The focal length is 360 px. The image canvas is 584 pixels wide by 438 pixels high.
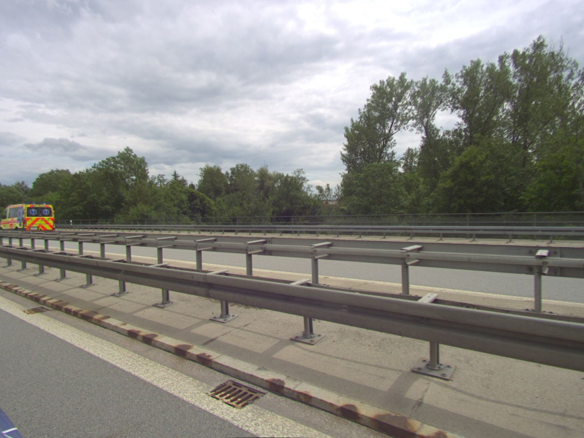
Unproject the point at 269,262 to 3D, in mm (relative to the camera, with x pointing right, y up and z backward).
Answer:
(-576, -1060, -9033)

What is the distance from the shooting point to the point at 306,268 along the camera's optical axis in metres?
7.99

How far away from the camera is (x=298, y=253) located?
601 cm

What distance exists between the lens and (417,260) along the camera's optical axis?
4867 millimetres

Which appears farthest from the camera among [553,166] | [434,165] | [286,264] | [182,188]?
[182,188]

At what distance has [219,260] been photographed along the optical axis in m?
9.65

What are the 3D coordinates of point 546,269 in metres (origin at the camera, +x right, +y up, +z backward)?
(2.59, -0.50, -3.90)

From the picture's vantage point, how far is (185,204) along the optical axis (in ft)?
217

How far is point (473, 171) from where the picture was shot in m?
34.0

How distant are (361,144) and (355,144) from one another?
12.4ft

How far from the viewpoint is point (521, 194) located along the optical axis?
35.4m

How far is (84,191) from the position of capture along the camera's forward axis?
62.7m

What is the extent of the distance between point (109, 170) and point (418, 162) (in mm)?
52704

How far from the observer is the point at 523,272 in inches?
163

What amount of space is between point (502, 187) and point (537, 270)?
33.7 meters

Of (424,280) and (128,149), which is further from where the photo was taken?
(128,149)

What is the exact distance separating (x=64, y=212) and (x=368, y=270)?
21696 millimetres

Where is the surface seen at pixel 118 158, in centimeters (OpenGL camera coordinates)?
(-3308, 1112, -6710)

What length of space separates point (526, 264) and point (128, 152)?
79946mm

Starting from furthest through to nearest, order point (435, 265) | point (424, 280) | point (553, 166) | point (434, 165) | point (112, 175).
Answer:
point (112, 175) → point (434, 165) → point (553, 166) → point (424, 280) → point (435, 265)

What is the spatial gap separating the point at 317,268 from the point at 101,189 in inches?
2817

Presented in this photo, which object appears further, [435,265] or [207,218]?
[207,218]

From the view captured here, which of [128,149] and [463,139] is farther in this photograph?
[128,149]
